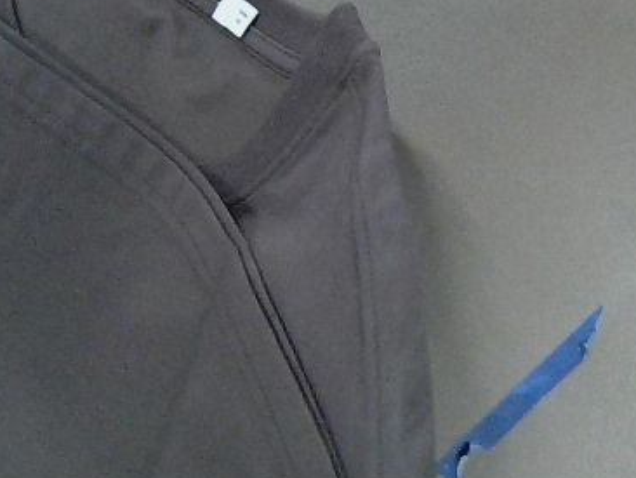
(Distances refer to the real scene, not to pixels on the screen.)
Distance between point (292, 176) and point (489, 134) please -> 75 mm
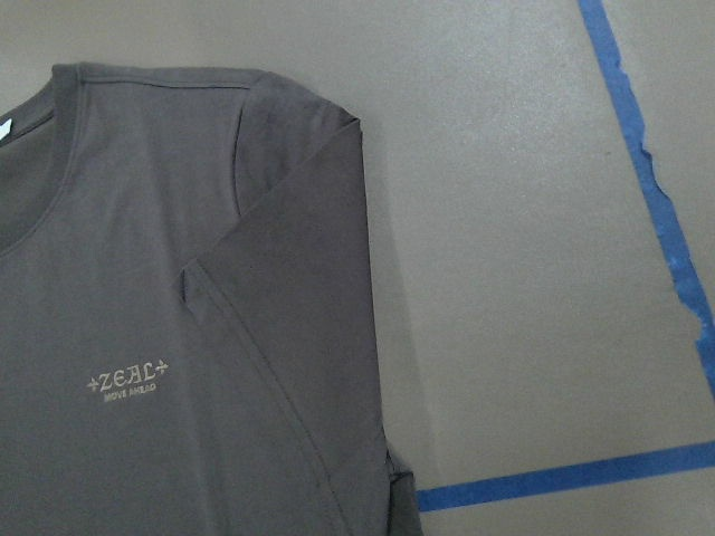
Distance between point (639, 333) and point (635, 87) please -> 114 mm
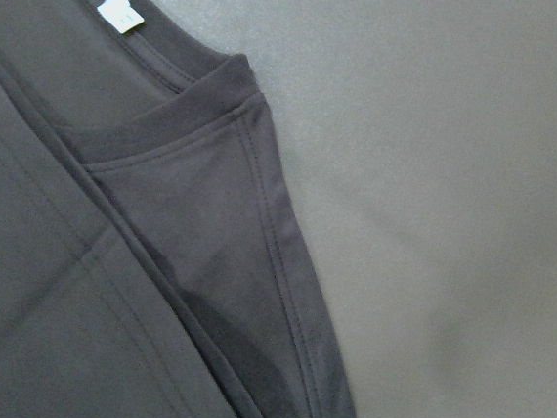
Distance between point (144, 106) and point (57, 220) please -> 60 mm
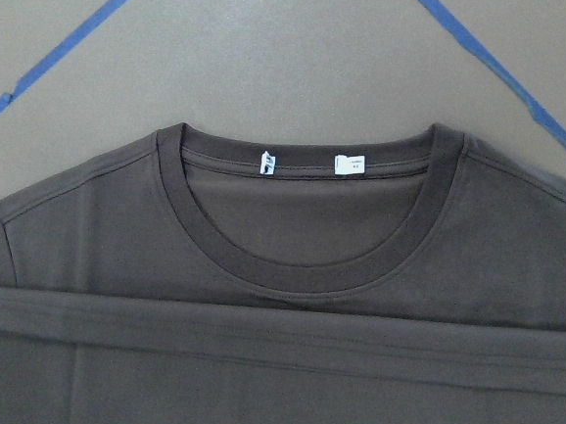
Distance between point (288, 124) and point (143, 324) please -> 166 mm
